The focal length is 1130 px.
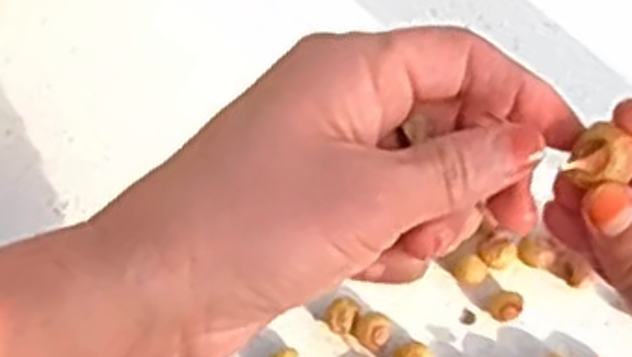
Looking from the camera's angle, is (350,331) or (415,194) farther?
(350,331)

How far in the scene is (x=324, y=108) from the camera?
0.997 ft

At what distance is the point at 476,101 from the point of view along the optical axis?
0.328m

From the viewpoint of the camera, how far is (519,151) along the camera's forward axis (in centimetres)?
31.4

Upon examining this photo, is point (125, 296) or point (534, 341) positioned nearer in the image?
point (125, 296)

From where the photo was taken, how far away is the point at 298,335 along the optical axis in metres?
0.594

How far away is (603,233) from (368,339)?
0.281 m

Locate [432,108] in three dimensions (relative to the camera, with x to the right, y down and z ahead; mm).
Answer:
(34, -20, 331)

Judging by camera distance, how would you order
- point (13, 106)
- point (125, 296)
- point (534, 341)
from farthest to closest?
1. point (13, 106)
2. point (534, 341)
3. point (125, 296)

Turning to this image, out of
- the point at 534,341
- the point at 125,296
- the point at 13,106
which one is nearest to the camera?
the point at 125,296

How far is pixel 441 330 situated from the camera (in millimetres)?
588

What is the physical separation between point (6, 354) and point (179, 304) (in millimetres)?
43

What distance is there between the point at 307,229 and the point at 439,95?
0.221 feet

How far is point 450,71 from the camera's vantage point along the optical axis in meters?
0.323

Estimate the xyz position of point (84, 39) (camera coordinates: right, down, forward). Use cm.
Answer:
(-13.1, -7.8, 65.7)

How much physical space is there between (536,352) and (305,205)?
32.5 centimetres

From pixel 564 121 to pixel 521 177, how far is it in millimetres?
23

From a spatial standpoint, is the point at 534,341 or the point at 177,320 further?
the point at 534,341

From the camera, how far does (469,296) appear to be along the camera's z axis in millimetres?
593

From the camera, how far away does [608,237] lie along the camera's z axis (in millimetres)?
314

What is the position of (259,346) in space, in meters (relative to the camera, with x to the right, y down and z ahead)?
(-0.029, 0.087, 0.584)

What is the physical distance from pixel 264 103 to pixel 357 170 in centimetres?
3.2

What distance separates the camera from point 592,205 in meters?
0.316
